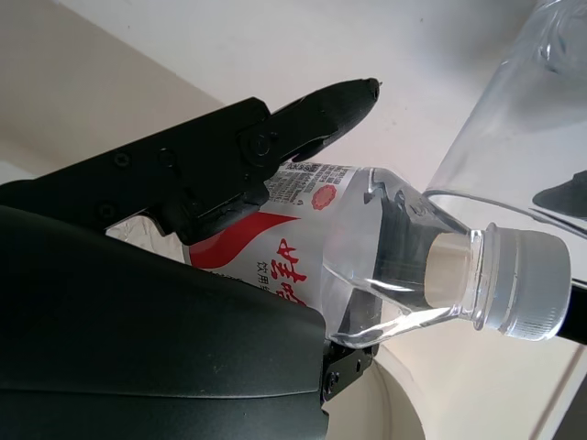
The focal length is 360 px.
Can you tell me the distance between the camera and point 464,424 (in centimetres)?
63.1

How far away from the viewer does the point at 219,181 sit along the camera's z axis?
0.083 meters

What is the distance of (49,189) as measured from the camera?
0.066 metres

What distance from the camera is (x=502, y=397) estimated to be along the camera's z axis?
2.072 ft

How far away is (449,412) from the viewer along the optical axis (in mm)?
628

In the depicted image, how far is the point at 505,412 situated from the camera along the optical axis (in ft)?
2.080

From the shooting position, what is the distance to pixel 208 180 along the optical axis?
0.082 m

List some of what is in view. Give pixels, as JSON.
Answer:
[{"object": "clear water bottle", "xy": [368, 247]}]

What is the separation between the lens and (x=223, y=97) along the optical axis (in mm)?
373
